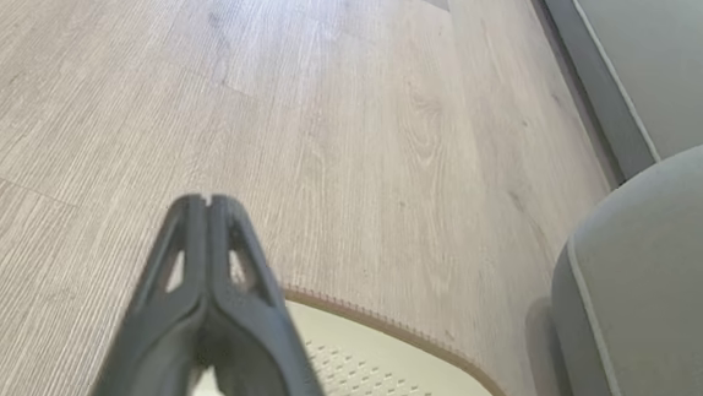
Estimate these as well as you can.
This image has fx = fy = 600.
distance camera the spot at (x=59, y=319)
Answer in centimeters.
52.2 cm.

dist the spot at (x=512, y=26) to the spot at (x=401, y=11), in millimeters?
358 mm.

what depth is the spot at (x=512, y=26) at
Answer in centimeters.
152.8 cm.

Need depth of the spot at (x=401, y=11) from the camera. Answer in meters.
1.304 m.

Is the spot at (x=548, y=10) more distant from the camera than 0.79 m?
Yes.

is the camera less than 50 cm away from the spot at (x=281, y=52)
No.

